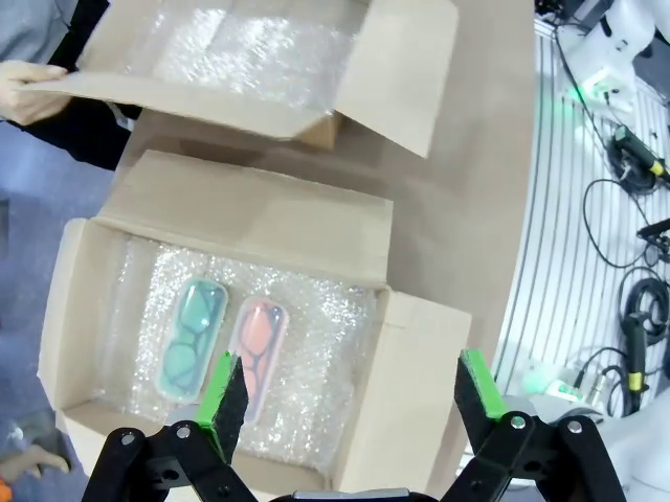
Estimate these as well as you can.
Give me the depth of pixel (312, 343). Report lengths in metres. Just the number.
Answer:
0.471
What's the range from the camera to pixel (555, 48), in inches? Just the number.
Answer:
28.7
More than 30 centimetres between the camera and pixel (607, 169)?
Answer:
yes
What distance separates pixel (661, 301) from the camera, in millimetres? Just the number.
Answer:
632
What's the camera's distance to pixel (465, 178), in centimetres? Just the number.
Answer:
51.1
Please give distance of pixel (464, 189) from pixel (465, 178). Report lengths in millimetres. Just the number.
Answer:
18
